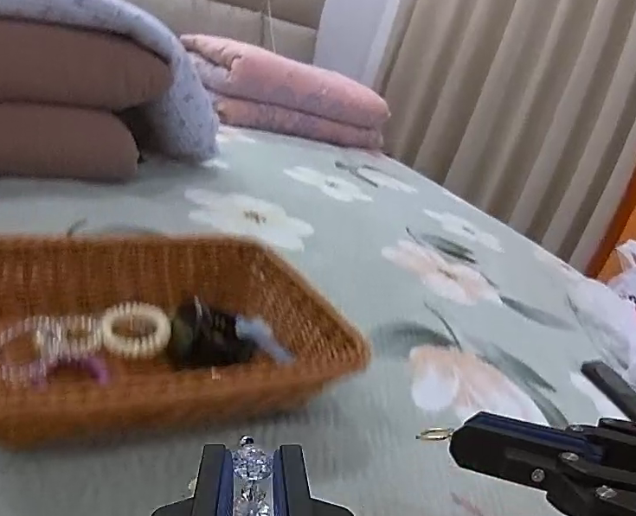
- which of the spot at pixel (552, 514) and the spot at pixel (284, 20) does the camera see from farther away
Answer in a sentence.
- The spot at pixel (284, 20) is further away.
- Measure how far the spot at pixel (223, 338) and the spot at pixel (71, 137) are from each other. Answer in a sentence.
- That's roughly 0.446m.
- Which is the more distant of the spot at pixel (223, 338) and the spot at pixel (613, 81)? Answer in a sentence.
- That's the spot at pixel (613, 81).
